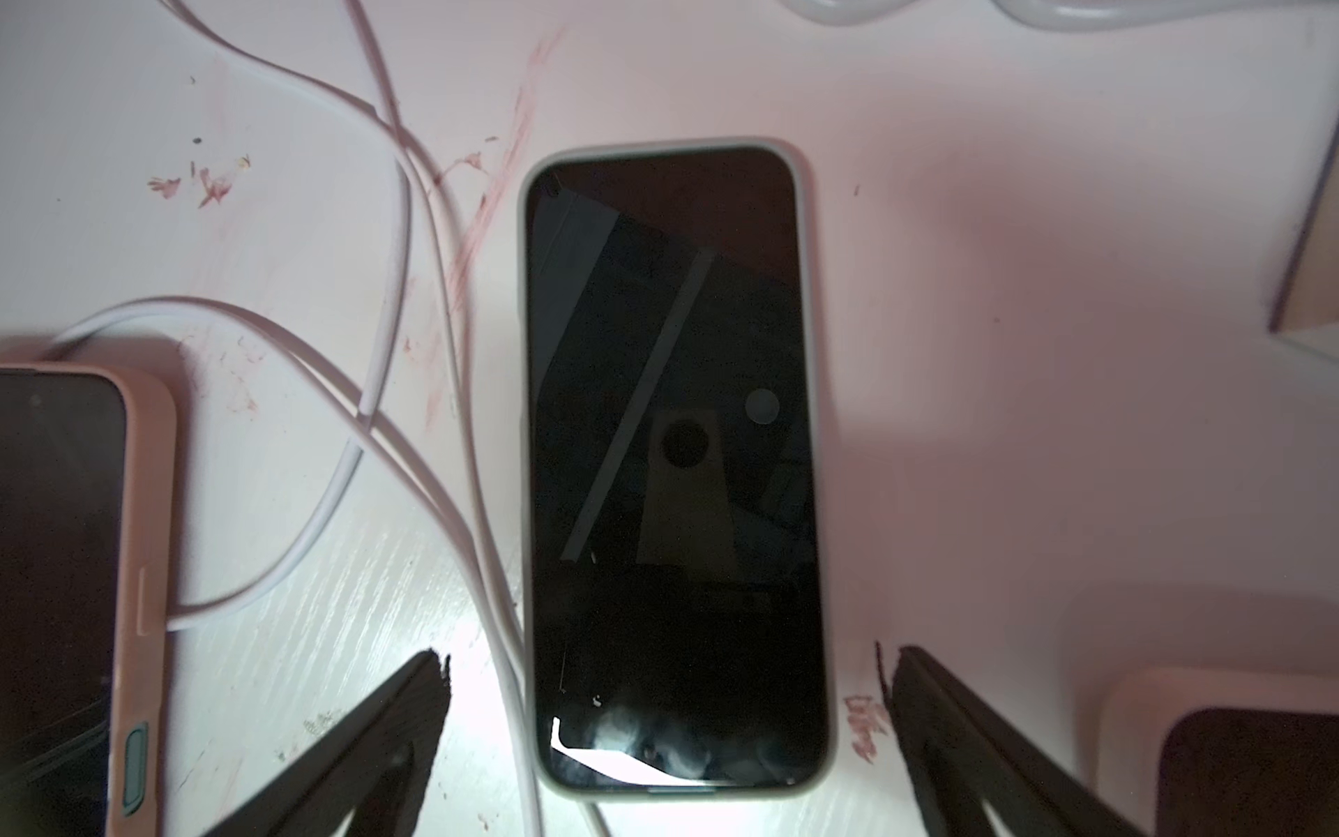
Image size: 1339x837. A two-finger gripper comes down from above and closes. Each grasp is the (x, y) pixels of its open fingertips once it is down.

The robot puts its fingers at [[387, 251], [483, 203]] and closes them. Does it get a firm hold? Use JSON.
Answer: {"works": true}

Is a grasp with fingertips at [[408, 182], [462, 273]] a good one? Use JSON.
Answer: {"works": false, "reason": "too_narrow"}

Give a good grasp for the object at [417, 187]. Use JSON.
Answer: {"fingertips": [[390, 246], [479, 213]]}

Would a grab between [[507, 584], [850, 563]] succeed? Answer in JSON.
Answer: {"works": true}

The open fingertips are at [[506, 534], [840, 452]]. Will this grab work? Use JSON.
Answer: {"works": true}

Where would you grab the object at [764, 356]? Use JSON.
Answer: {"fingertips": [[503, 473], [844, 472]]}

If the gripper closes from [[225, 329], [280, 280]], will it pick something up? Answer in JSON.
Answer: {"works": false, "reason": "slips"}

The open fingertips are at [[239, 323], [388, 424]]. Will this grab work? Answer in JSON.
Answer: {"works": false, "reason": "slips"}

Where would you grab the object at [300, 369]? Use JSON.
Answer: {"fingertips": [[264, 395], [315, 312]]}

